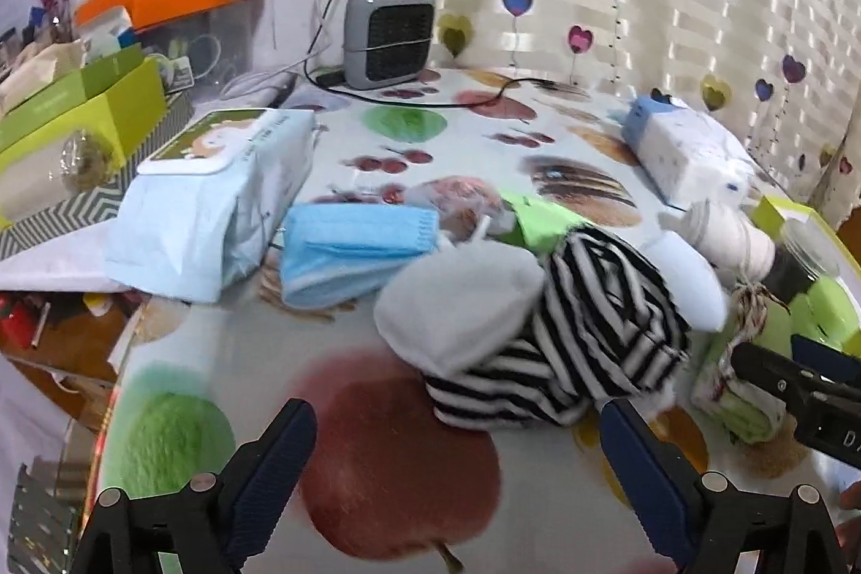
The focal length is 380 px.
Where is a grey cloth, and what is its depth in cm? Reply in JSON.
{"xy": [457, 305], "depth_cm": 14.2}
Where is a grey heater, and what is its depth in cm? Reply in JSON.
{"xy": [388, 35], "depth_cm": 34.3}
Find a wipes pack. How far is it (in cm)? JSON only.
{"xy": [211, 193], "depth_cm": 14.7}
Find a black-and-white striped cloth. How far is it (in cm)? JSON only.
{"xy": [584, 335], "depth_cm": 13.8}
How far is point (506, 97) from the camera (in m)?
0.421
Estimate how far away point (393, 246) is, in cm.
17.6
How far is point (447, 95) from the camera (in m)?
0.401
